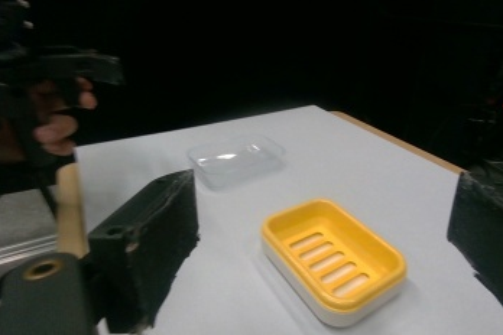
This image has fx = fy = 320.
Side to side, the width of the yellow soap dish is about 13.1 centimetres.
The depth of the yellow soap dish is 31.1 centimetres.
